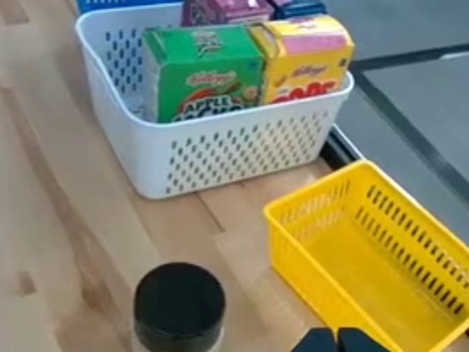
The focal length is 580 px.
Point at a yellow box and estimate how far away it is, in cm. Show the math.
Location: (305, 44)
Opposite edges: (299, 19), (311, 95)
Size in pixels = √((311 - 299)² + (95 - 19)²) = 77 px
True size ≈ 5.5 cm
Distance = focal length · true size / size in pixels = 580 · 5.5 / 77 = 41.4 cm
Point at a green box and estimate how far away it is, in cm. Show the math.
Location: (203, 62)
Opposite edges: (145, 76), (261, 71)
Size in pixels = √((261 - 145)² + (76 - 71)²) = 116 px
True size ≈ 7.9 cm
Distance = focal length · true size / size in pixels = 580 · 7.9 / 116 = 39.5 cm
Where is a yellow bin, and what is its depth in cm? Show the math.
Location: (392, 280)
Opposite edges: (293, 192), (455, 337)
Size in pixels = √((455 - 293)² + (337 - 192)²) = 217 px
True size ≈ 16.1 cm
Distance = focal length · true size / size in pixels = 580 · 16.1 / 217 = 43.0 cm
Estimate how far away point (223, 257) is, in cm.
43.9
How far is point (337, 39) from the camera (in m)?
0.42
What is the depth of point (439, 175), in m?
1.91
